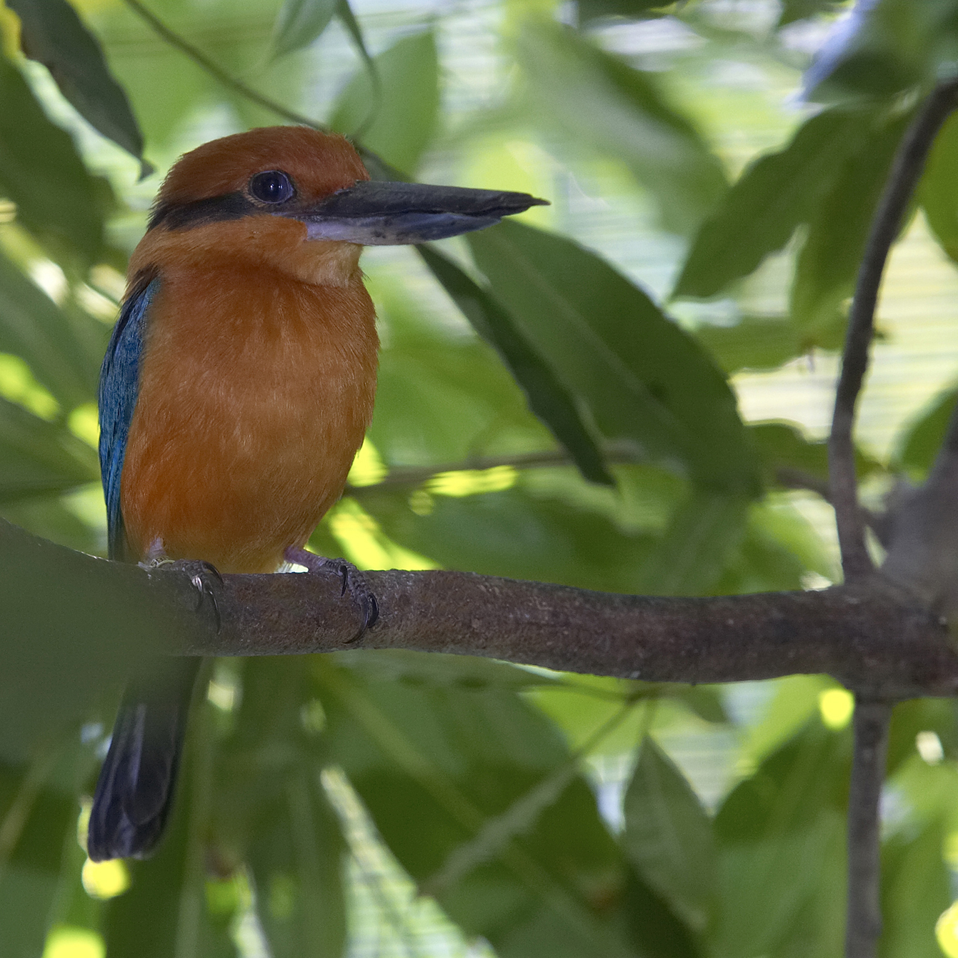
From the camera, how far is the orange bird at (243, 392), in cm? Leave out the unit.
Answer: 38.3
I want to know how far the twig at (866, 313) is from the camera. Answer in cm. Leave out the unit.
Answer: 37.3
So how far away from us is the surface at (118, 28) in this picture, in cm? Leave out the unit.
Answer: 46.7
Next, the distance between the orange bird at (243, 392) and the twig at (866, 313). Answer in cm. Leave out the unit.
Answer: 14.6
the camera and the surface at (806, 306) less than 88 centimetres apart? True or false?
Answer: true
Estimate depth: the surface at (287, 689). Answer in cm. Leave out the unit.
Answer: 38.5
